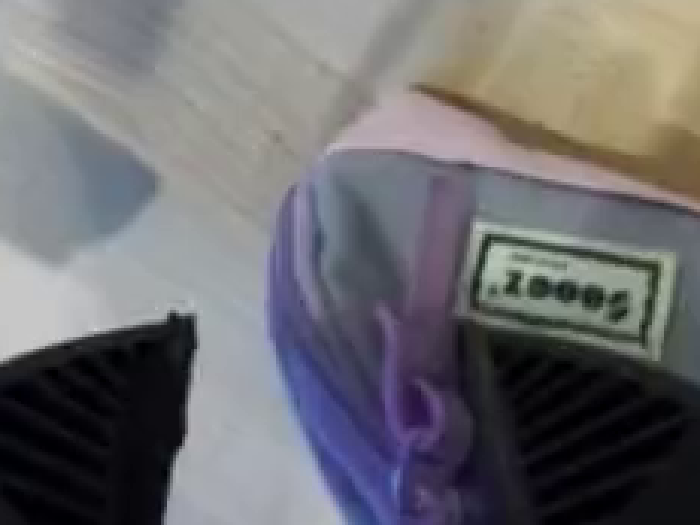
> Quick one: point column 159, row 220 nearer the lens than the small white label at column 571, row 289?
No.
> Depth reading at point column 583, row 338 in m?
I'd say 0.225m.
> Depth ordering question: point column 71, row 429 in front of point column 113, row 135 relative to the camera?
Yes.
